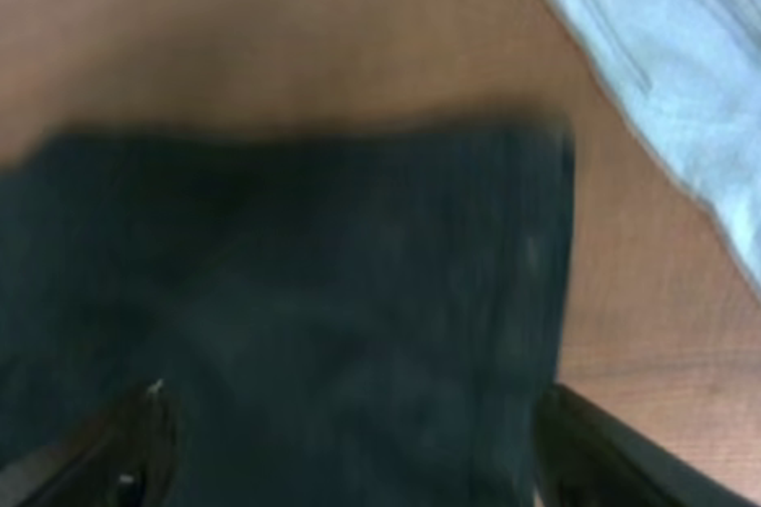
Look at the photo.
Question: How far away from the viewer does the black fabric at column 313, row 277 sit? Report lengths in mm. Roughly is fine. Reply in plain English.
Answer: Seen from the camera, the black fabric at column 313, row 277 lies at a depth of 306 mm.

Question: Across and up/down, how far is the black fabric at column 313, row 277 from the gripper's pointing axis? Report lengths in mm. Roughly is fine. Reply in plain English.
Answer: Aligning the claw with the black fabric at column 313, row 277 in the end effector's frame takes 23 mm left and 88 mm down.

